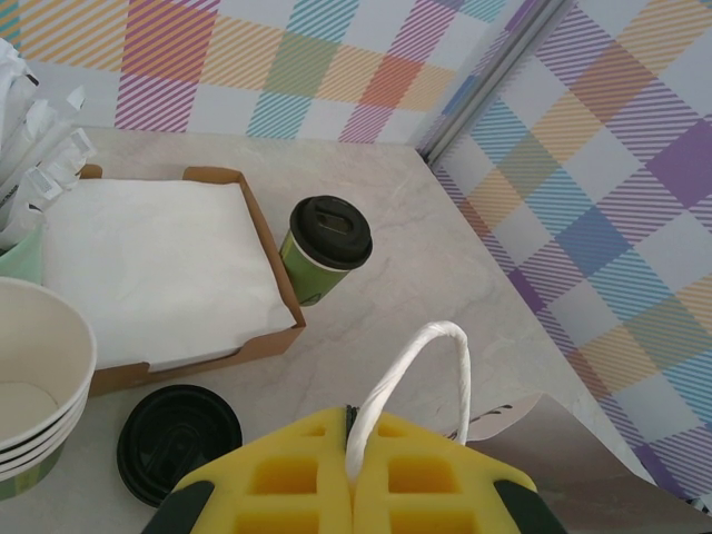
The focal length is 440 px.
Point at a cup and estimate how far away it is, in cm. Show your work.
Pixel: (327, 244)
Opposite edges: (286, 270), (358, 210)
Size in the image = sqrt((358 - 286)^2 + (270 - 210)^2) = 94 px
Real size: about 9.6 cm
Depth = focal length * real size / size in the image = 440 * 9.6 / 94 = 44.9 cm
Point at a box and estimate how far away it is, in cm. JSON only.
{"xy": [115, 378], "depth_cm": 33.7}
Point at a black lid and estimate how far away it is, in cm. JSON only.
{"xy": [181, 427], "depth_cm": 34.8}
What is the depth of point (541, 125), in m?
0.76
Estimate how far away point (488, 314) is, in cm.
67.0
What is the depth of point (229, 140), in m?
0.62
